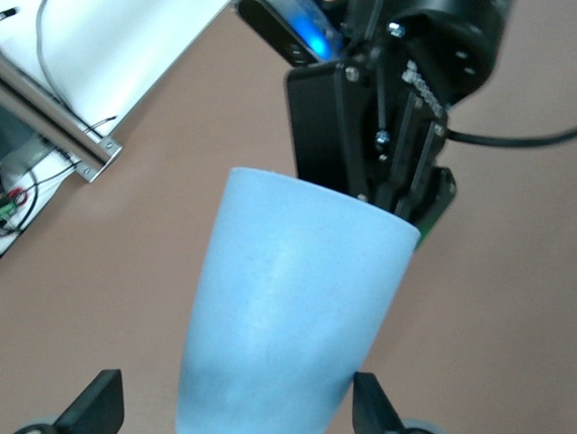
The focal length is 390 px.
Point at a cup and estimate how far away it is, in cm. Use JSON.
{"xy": [306, 262], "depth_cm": 13.3}
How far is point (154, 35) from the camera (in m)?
0.71
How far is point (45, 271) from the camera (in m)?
0.65
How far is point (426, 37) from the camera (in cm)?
18.7
